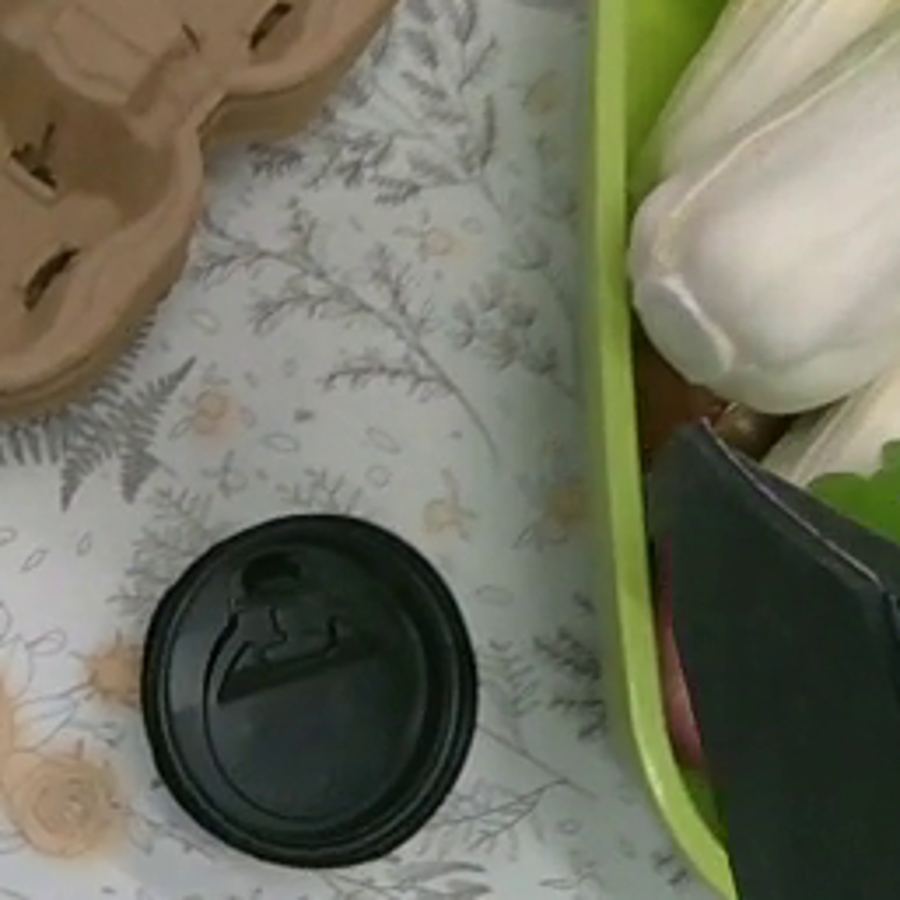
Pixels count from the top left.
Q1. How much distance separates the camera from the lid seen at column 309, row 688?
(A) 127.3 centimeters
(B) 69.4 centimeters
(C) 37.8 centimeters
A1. (C) 37.8 centimeters

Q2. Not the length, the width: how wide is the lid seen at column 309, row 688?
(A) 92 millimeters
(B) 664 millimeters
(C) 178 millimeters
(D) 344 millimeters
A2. (A) 92 millimeters

